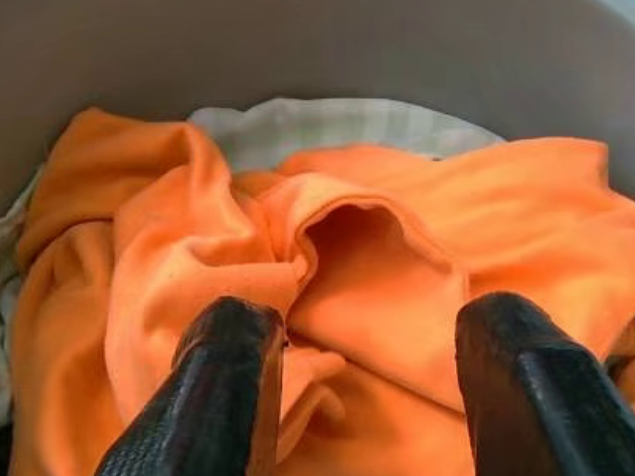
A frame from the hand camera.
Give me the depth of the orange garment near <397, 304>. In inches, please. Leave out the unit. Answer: 7.6
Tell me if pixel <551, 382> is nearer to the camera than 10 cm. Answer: Yes
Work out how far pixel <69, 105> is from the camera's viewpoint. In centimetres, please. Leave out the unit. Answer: 22.9
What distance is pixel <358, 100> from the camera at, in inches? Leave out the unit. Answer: 11.4
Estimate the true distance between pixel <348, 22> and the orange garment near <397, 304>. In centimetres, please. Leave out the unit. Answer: 12.5
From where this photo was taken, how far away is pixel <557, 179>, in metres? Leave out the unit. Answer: 0.221
